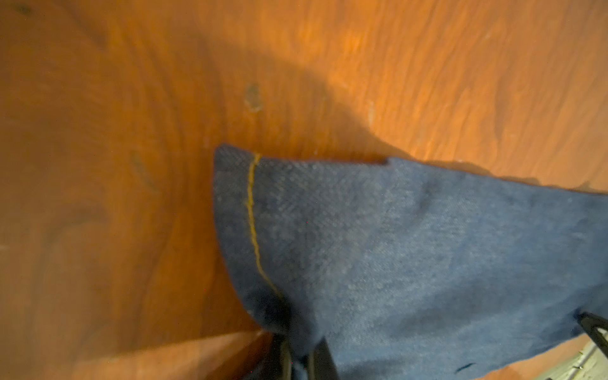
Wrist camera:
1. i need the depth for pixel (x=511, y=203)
12.0 cm
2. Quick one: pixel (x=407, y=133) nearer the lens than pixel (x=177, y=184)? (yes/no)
no
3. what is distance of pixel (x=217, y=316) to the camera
8.2 cm
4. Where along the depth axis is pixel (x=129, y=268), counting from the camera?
6.4 cm
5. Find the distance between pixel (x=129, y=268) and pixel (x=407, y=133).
10.7 cm
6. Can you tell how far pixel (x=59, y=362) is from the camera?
6.6 cm
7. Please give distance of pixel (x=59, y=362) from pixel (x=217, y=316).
4.6 cm
